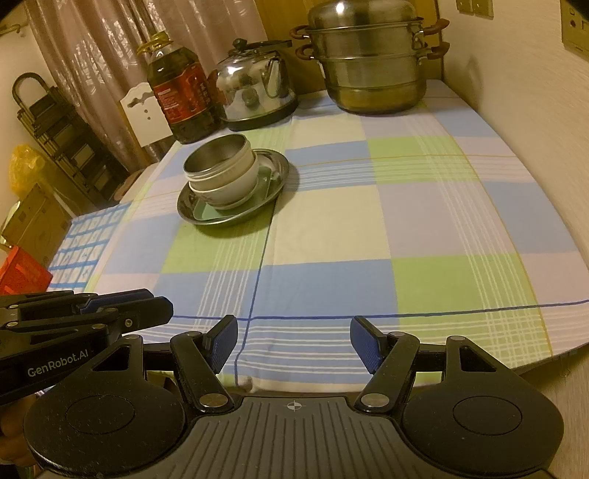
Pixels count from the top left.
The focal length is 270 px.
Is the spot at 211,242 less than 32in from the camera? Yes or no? yes
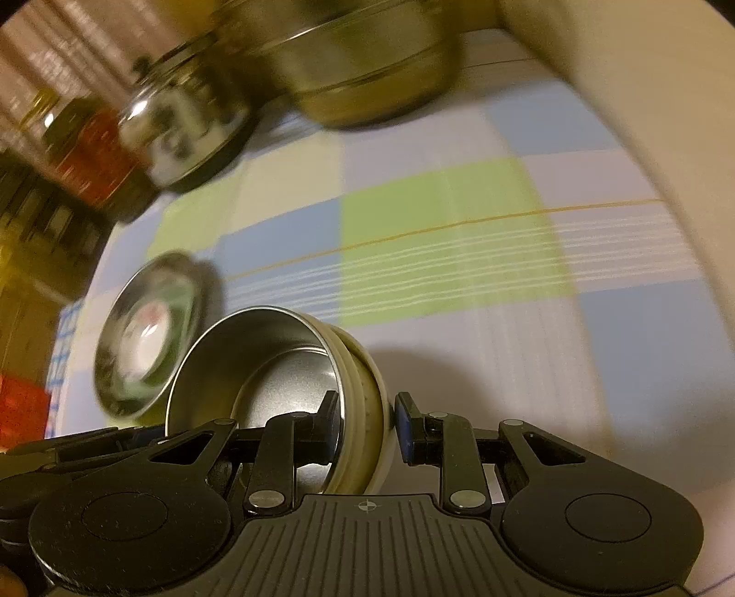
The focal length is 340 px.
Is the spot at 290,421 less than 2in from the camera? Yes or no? no
